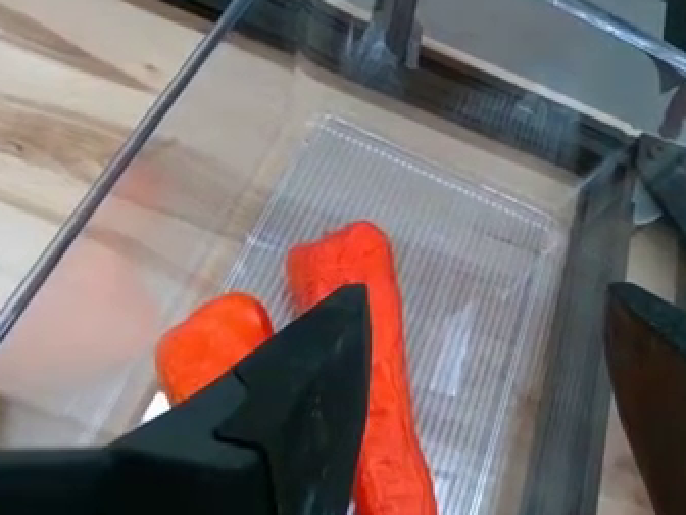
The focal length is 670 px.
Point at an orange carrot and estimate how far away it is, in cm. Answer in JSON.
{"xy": [225, 328], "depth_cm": 19.9}
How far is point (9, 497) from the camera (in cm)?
3.6
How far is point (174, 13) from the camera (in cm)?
29.7
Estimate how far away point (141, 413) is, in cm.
21.8
